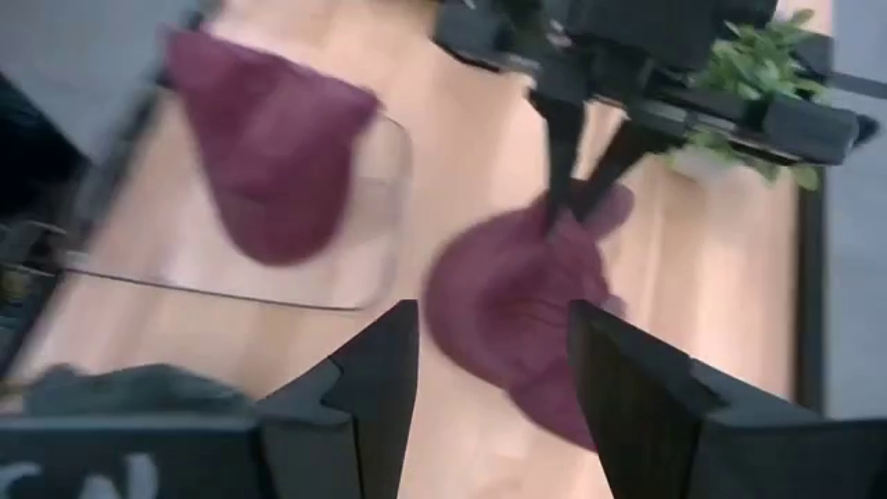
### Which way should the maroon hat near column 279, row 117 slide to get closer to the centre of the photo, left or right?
right

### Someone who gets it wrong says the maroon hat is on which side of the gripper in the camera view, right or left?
right

